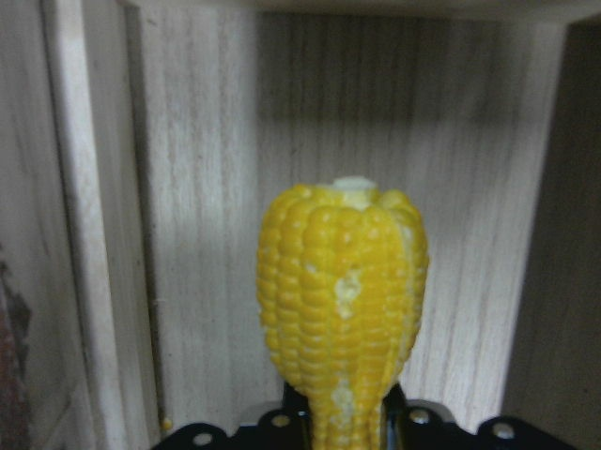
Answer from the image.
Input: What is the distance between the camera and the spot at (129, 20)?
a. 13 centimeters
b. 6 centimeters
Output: a
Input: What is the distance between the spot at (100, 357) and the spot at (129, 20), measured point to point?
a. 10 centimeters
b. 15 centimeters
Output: a
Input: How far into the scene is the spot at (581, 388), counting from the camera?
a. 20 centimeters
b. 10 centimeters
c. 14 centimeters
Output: a
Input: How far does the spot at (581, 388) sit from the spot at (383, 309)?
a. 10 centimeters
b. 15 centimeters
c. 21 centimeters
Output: b
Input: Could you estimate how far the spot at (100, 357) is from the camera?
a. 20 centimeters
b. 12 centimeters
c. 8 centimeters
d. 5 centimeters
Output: b
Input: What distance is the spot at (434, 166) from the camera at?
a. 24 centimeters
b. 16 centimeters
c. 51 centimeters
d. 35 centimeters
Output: b
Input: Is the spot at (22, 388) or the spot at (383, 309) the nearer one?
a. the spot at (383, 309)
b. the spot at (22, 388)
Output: b
